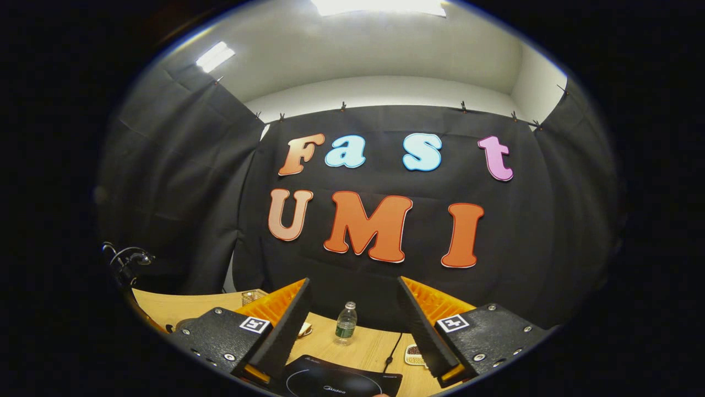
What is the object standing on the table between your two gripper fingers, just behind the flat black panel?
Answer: It is a clear plastic bottle.
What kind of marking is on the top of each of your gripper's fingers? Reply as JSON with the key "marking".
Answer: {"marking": "black-and-white square fiducial tag"}
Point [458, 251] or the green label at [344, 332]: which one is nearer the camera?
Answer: the green label at [344, 332]
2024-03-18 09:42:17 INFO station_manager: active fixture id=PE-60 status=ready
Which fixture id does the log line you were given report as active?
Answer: The active fixture id is PE-60.
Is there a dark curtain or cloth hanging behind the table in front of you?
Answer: Yes, a black cloth hangs behind the table.
